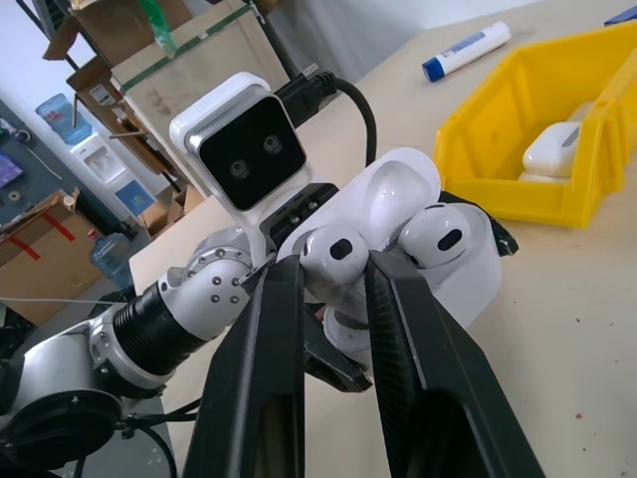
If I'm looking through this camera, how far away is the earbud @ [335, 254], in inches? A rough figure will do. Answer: Approximately 4 inches.
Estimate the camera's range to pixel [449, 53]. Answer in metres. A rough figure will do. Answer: Pixel [449, 53] sits about 0.64 metres away.
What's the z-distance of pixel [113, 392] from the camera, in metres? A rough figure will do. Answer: Around 0.27 metres.
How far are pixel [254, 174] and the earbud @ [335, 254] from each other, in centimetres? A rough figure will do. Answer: I get 10 centimetres.
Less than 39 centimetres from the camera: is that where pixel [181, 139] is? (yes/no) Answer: yes
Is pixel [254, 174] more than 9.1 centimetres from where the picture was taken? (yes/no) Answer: yes
